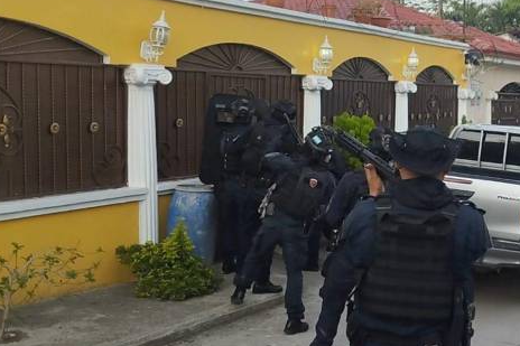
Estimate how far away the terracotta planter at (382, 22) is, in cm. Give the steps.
Endpoints: (371, 19), (391, 23)
Physical span ≈ 35.3 cm
Span in the image = sqrt((391 - 371)^2 + (23 - 19)^2) = 20 px
Focal length ≈ 810 px
Distance from the camera = focal length * physical span / span in the image = 810 * 35.3 / 20 = 1429.6 cm
